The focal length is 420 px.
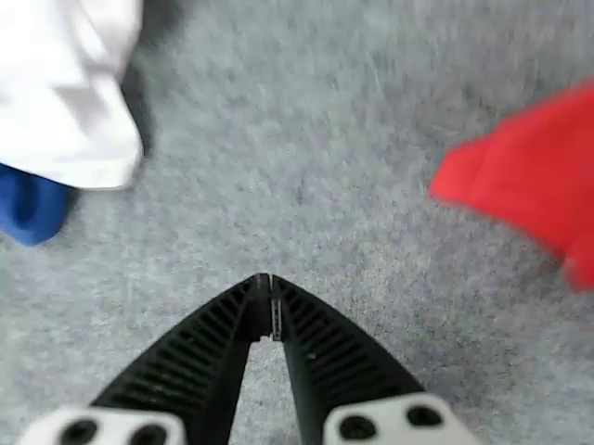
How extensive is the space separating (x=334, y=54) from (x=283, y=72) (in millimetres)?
26

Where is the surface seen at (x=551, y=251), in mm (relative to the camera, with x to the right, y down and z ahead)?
(145, 19, 232)

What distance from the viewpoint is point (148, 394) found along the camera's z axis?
8.3cm

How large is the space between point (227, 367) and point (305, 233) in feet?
0.45

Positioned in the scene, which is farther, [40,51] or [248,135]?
[248,135]

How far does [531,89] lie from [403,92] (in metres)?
0.06

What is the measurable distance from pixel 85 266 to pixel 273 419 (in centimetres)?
14.4

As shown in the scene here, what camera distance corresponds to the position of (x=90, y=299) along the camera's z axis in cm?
23.8

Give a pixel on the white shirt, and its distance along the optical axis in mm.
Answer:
[56, 93], 177 mm

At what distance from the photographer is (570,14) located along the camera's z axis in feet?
0.65

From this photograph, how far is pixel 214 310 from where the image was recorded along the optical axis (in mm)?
113

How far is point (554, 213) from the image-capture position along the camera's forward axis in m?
0.23

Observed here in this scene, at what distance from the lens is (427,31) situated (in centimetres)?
20.0

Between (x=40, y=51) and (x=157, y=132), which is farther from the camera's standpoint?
(x=157, y=132)

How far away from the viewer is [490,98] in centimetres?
20.9

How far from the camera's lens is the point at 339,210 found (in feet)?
0.74

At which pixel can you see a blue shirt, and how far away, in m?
(32, 209), 0.207 m

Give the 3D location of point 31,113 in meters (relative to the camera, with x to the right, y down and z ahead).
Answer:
(-0.108, -0.044, 0.180)
